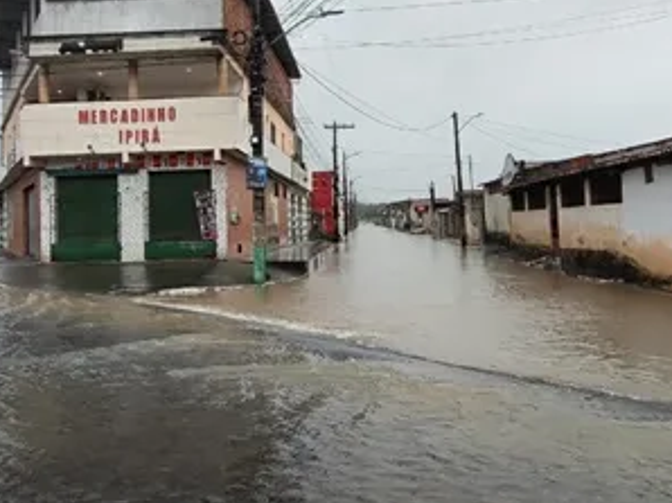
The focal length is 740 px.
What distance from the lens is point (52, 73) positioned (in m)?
24.7

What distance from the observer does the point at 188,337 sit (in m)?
9.84

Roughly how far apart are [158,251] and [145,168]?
8.75 feet

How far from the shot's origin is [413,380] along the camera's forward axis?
24.3ft

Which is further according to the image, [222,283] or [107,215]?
[107,215]

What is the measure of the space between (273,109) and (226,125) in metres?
8.74

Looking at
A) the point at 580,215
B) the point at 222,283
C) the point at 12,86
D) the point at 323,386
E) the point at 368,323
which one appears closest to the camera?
the point at 323,386

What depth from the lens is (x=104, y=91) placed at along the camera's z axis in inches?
1049

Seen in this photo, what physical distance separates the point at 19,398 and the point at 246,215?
18.8 metres

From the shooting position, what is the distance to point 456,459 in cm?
501

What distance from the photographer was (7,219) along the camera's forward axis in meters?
35.2

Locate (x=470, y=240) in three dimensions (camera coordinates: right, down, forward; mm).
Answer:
(8363, -795, 46424)

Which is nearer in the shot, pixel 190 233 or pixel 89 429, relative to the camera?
pixel 89 429

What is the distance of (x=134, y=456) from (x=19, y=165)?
22939mm

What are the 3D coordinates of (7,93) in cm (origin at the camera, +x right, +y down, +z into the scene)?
(-1619, -784, 3638)

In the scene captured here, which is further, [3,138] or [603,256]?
[3,138]

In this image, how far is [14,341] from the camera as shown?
31.2ft

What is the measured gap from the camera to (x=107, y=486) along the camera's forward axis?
4590 mm

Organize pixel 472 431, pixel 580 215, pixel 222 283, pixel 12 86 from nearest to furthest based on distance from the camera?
pixel 472 431
pixel 222 283
pixel 580 215
pixel 12 86

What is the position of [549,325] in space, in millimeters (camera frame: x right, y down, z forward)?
(3097, 1058, 10902)

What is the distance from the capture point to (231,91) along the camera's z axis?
24.2 metres

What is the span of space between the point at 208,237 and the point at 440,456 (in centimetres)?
1910

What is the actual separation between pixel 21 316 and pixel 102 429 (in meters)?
6.83
